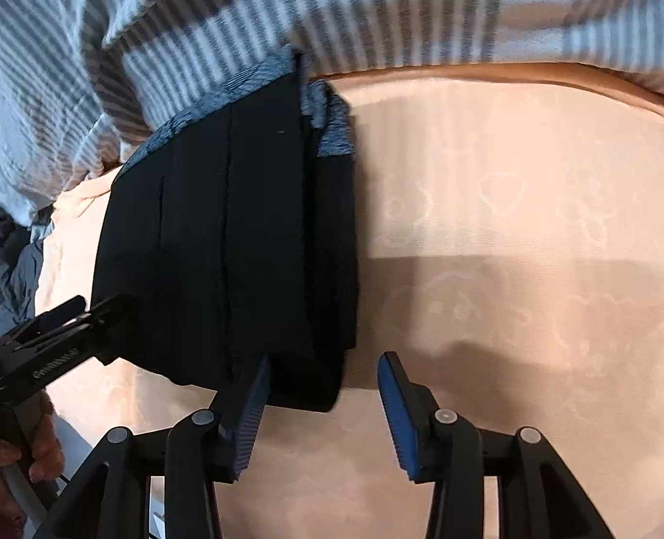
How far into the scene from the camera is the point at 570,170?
136mm

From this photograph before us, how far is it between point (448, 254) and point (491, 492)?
0.505ft

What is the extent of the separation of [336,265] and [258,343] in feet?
0.173

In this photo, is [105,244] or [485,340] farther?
[105,244]

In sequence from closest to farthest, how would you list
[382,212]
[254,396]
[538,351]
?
1. [254,396]
2. [538,351]
3. [382,212]

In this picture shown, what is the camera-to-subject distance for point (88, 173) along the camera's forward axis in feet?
1.063

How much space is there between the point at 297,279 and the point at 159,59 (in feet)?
0.742

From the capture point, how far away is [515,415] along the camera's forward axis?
0.432 ft

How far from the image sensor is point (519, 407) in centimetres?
13.2

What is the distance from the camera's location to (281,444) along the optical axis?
18.4 cm

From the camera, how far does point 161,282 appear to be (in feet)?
0.534

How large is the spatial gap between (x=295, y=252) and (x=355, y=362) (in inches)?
3.18

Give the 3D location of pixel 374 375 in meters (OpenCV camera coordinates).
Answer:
(0.025, 0.062, 0.168)

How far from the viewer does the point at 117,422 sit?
268 millimetres

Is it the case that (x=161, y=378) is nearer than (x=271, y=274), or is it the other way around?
(x=271, y=274)

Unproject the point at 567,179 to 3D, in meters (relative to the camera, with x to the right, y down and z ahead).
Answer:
(0.147, -0.058, 0.137)

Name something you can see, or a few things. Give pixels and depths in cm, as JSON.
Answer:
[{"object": "peach bedsheet", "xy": [524, 270], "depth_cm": 14.3}]

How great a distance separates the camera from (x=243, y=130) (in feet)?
0.504
